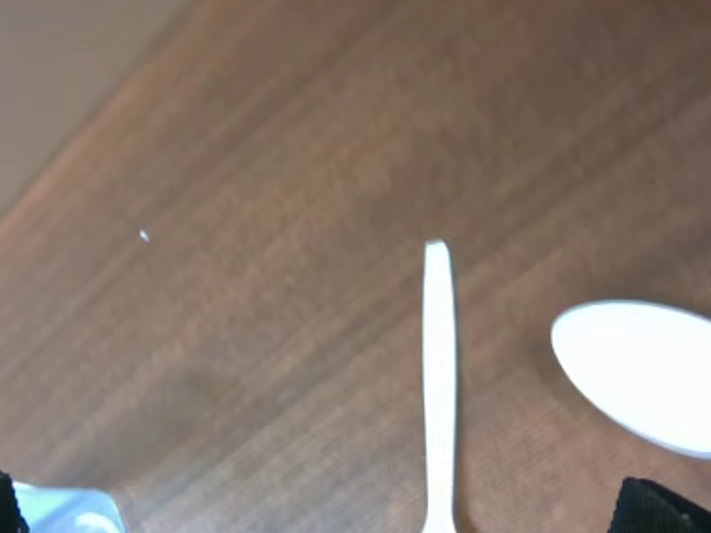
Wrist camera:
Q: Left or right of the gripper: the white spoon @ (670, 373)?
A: Right
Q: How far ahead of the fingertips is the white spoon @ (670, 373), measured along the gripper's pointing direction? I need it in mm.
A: Approximately 83 mm
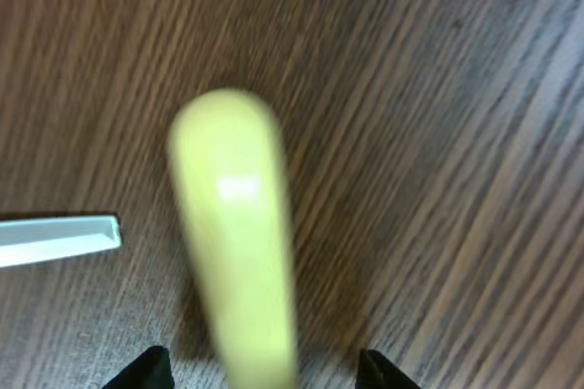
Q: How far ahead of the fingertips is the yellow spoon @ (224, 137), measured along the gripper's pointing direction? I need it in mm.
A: Approximately 9 mm
